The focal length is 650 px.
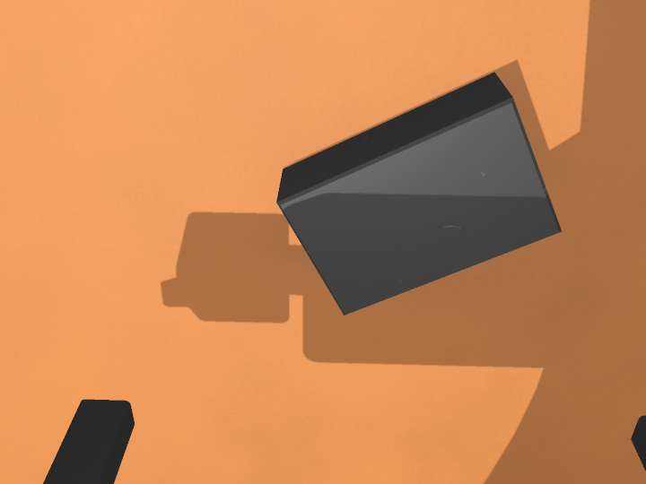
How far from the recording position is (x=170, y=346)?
0.555ft

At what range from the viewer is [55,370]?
174mm

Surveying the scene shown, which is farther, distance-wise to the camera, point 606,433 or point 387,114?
point 606,433

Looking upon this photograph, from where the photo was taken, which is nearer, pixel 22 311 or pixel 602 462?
pixel 22 311

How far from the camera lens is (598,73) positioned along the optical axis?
131 mm

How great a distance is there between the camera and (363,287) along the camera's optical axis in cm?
13.7

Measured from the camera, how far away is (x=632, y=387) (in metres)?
0.17

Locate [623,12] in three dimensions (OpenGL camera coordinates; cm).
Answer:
(5.7, 4.4, -12.5)

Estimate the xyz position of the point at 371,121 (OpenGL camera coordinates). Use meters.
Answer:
(0.010, 0.025, -0.137)

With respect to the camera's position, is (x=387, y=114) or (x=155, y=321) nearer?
(x=387, y=114)

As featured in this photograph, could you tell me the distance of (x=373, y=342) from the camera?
0.548 feet

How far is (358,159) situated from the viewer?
0.416 feet

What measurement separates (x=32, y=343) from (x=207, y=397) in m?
0.05

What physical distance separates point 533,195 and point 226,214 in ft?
0.22

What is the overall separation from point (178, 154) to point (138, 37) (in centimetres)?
2.6

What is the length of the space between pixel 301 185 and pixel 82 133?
0.05 meters

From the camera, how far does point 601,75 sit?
131mm
